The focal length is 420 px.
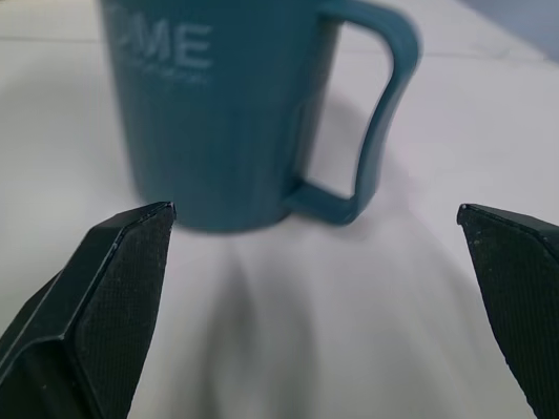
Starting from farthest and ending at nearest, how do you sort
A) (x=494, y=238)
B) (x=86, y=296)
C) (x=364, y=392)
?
(x=364, y=392) → (x=494, y=238) → (x=86, y=296)

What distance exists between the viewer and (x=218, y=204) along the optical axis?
0.501ft

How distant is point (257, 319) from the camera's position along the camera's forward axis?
13.9 cm

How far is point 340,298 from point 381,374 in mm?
28

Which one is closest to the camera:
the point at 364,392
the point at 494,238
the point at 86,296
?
the point at 86,296

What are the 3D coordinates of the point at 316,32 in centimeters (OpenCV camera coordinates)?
(1.1, -5.2, 11.8)

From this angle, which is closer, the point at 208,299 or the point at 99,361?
the point at 99,361

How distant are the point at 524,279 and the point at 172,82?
0.10 meters

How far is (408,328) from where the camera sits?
0.14 m

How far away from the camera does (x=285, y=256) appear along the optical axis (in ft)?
0.52

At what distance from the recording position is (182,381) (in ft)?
0.40

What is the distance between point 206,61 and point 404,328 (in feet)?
0.34

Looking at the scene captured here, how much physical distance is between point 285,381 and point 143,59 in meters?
0.10

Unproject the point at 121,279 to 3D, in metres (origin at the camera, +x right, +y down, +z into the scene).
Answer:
(-0.027, 0.012, 0.071)

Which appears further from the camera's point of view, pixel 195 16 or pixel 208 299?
pixel 208 299

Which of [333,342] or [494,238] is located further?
[333,342]

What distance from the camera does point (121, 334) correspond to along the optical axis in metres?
0.07

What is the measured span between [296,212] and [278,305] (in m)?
0.04

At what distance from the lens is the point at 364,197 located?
0.502ft

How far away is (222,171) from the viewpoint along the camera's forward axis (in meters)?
0.14

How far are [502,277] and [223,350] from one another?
0.08m

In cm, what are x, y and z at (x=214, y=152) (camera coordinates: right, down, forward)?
(-2.1, -1.9, 13.6)

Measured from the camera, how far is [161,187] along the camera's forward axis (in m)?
0.15
